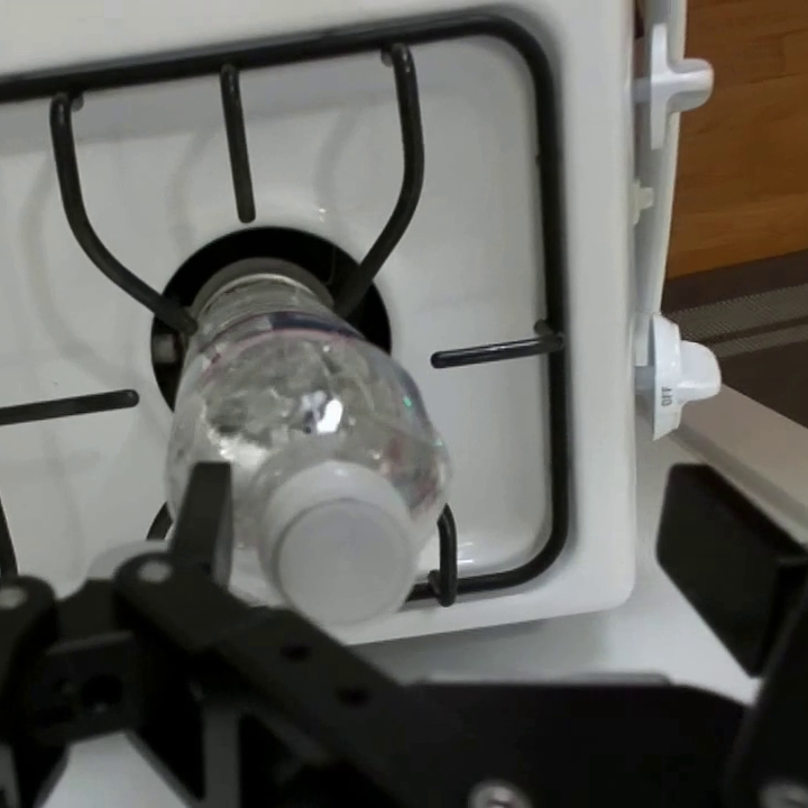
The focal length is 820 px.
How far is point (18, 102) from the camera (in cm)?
30.8
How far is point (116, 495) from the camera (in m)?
0.36
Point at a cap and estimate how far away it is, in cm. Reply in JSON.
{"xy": [341, 548], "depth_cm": 15.5}
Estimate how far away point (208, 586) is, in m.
0.11
